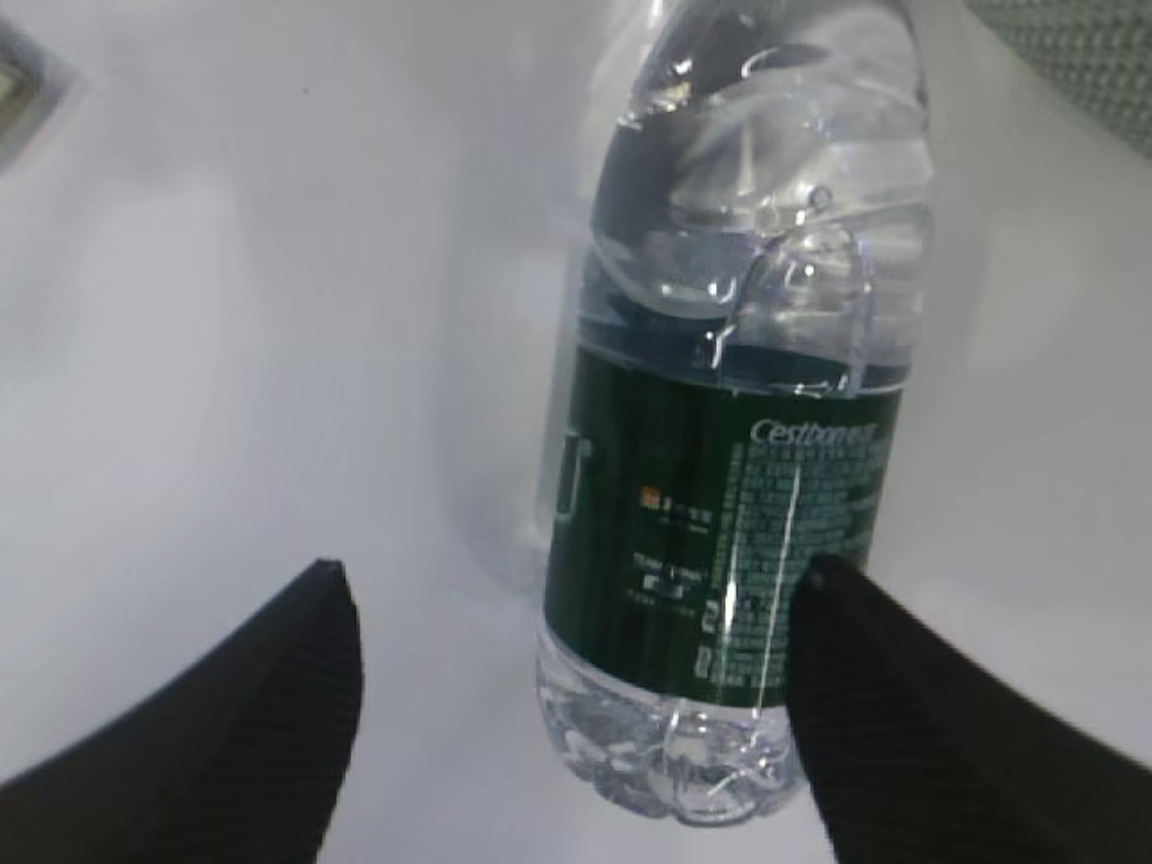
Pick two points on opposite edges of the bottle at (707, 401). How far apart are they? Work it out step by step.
Actual size ≈ 5.4 cm
Edge pixels: (572, 384), (893, 425)
Size in pixels = sqrt((893 - 572)^2 + (425 - 384)^2) = 324 px
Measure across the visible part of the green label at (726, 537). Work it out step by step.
Actual size ≈ 5.3 cm
Edge pixels: (557, 513), (864, 557)
Size in pixels = sqrt((864 - 557)^2 + (557 - 513)^2) = 310 px
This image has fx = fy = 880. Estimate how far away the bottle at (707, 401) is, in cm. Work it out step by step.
Distance = focal length * actual size / size in pixels = 880 * 5.4 / 324 = 14.7 cm
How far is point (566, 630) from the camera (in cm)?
15.5
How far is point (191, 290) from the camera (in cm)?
17.6
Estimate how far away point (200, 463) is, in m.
0.185
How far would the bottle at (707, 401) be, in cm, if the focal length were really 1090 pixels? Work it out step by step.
Distance = focal length * actual size / size in pixels = 1090 * 5.4 / 324 = 18.2 cm
